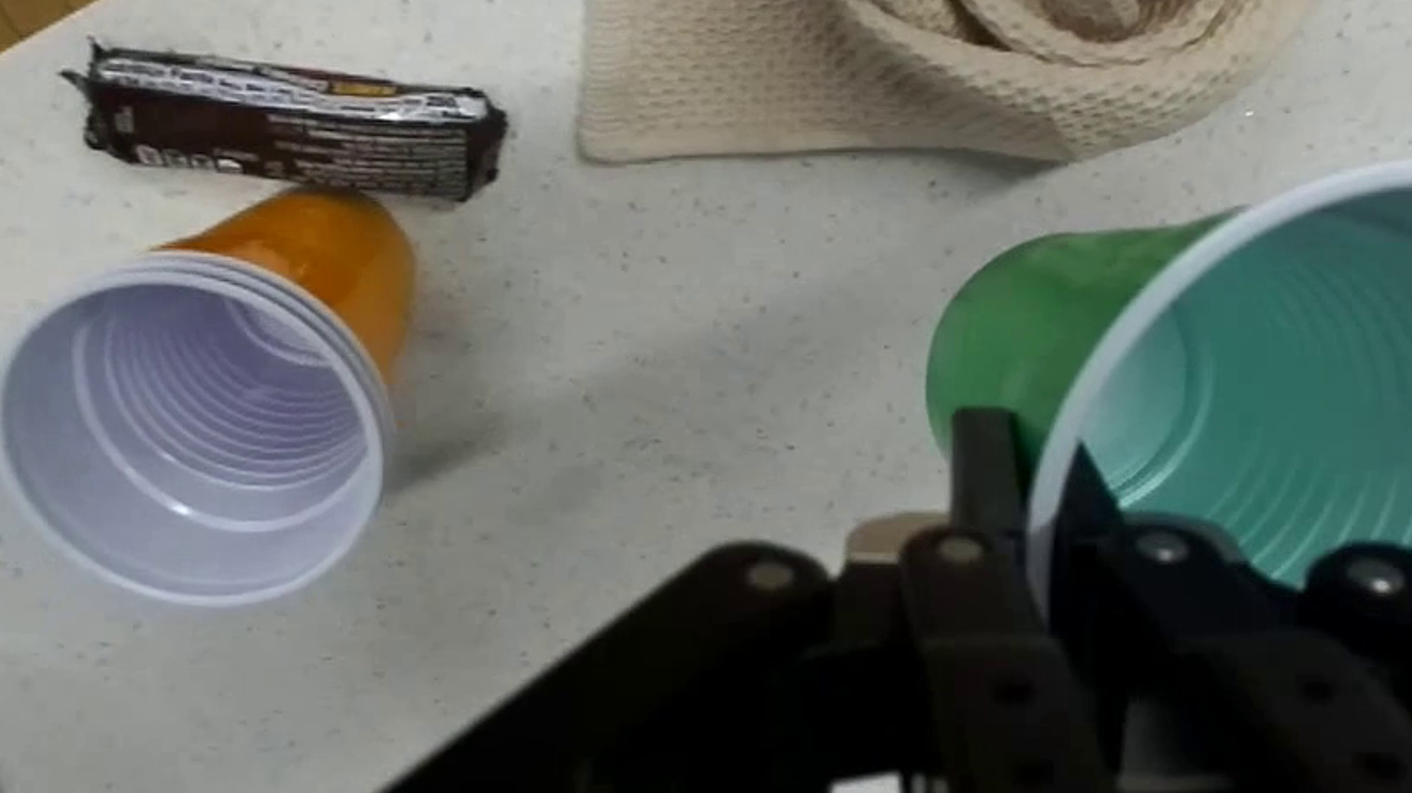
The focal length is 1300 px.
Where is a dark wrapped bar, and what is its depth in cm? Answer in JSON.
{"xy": [286, 128], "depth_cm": 39.9}
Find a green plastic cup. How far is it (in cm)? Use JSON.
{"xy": [1379, 390], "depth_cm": 22.3}
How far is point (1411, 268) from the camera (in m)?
0.205
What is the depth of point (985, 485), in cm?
14.5
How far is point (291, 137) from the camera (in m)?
0.401
